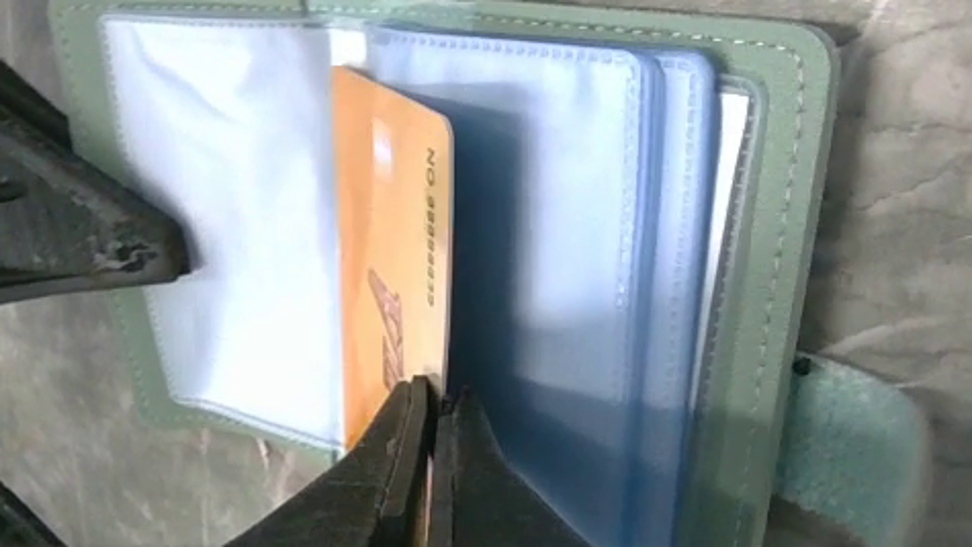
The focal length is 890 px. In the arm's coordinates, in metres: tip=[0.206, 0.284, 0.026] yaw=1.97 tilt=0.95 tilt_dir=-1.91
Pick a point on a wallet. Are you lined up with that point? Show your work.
Wallet: pixel (639, 119)
Going straight down, the gripper lands at: (504, 377)
Error right in the picture ~ 0.034 m
Error up in the picture ~ 0.049 m
Picture right, in the arm's axes = (cos(yaw), sin(yaw)) = (cos(1.97), sin(1.97)) = (-0.389, 0.921)
Picture up, in the arm's axes = (-sin(yaw), cos(yaw)) = (-0.921, -0.389)
Move = error right * picture right + error up * picture up = 0.034 * (-0.389, 0.921) + 0.049 * (-0.921, -0.389) = (-0.058, 0.012) m
Goal = tip + move = (0.206, 0.284) + (-0.058, 0.012) = (0.148, 0.296) m
Distance to move = sqrt((-0.058)**2 + 0.012**2) = 0.059 m
Lined up (within 0.02 m)? 0.059 >= 0.02, so no
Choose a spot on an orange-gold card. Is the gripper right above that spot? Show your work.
Orange-gold card: pixel (393, 132)
Going straight down, the gripper lands at: (504, 377)
Error right in the picture ~ -0.009 m
Error up in the picture ~ 0.044 m
Picture right, in the arm's axes = (cos(yaw), sin(yaw)) = (cos(1.97), sin(1.97)) = (-0.389, 0.921)
Picture up, in the arm's axes = (-sin(yaw), cos(yaw)) = (-0.921, -0.389)
Move = error right * picture right + error up * picture up = -0.009 * (-0.389, 0.921) + 0.044 * (-0.921, -0.389) = (-0.037, -0.025) m
Goal = tip + move = (0.206, 0.284) + (-0.037, -0.025) = (0.169, 0.259) m
Distance to move = sqrt((-0.037)**2 + (-0.025)**2) = 0.045 m
Lined up (within 0.02 m)? 0.045 >= 0.02, so no
